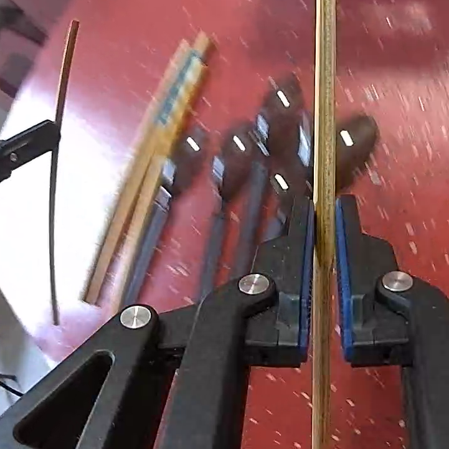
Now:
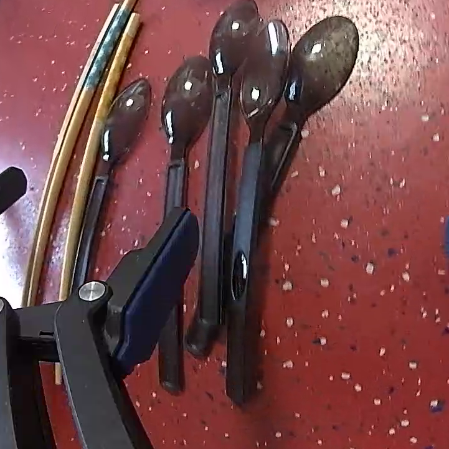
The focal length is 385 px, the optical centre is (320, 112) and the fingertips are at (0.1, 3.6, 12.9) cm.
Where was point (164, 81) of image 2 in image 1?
[218, 136]
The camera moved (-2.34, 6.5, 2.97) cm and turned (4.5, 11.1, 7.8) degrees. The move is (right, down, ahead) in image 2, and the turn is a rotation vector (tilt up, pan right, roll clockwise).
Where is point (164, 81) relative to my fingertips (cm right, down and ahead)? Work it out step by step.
Same point in image 1: (218, 136)
Lens distortion: large, but it mostly cancels out here
Corrected for the turn = (218, 136) rotated by (-4.5, -11.1, -7.8) degrees = (138, 190)
Shift in y = 190 − 81 = 109 px
Pixels from centre = 190 − 112 = 78 px
Depth = (focal length × move down − pixels from centre × move ahead) ÷ shift = (385 × 6.5 − 78 × 2.97) ÷ 109 = (2502.5 − 231.66) ÷ 109 = 2270.84 ÷ 109 = 20.8 cm
Right of the camera ≈ -9.0 cm
Down from the camera ≈ -1.8 cm
Offset = (right, down, depth) − fingertips = (-9.0, -1.8, 20.8) − (0.1, 3.6, 12.9) = (-9.1, -5.4, 7.9) cm
Would closing now pinch that exact spot? no
